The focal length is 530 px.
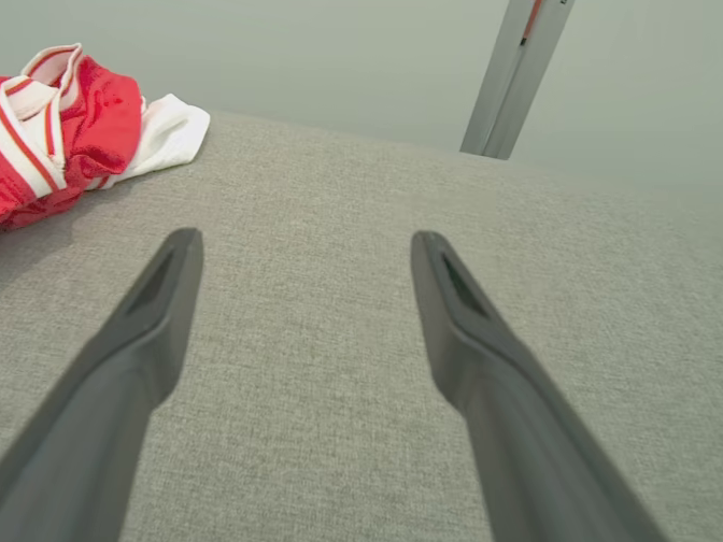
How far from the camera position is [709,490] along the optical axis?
0.237m

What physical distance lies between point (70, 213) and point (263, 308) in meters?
0.133

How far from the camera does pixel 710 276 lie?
1.205 ft

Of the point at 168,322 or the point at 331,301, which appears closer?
the point at 168,322

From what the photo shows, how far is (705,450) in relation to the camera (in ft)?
0.826

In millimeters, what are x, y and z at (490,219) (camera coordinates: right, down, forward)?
(85, -35, 366)

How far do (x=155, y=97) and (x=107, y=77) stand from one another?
408 millimetres

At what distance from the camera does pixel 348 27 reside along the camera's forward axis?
0.671 m

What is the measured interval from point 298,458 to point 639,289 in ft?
0.770

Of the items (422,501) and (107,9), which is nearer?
(422,501)

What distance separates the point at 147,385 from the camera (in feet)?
0.248

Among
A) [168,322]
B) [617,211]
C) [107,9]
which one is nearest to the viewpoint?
[168,322]

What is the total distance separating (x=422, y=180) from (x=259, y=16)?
1.367ft

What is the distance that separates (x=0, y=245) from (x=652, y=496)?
12.59 inches

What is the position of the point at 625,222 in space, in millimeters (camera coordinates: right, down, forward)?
(191, -37, 410)

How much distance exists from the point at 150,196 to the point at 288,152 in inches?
4.83

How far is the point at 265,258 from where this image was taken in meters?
0.283

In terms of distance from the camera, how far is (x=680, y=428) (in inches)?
10.15

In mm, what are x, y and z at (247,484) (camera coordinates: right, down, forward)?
(-42, 77, 194)

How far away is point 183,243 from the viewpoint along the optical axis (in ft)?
0.303

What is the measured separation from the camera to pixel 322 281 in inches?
10.98

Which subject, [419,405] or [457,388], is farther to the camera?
[419,405]

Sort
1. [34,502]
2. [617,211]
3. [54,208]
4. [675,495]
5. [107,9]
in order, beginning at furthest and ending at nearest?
[107,9], [617,211], [54,208], [675,495], [34,502]
